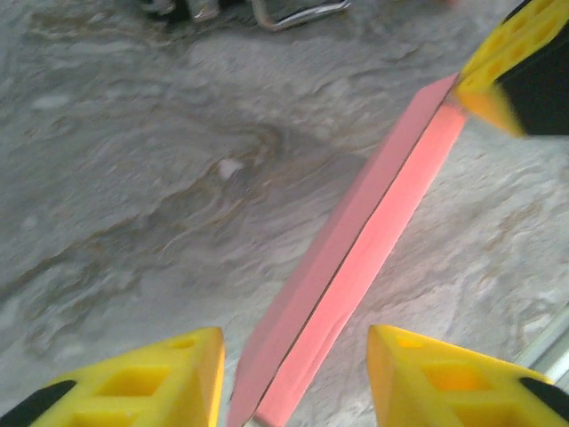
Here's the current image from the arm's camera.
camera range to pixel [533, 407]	0.055 meters
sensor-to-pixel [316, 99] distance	0.336 meters
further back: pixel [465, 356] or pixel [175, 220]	pixel [175, 220]
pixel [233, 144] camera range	0.324 meters
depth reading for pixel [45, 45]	0.333 meters
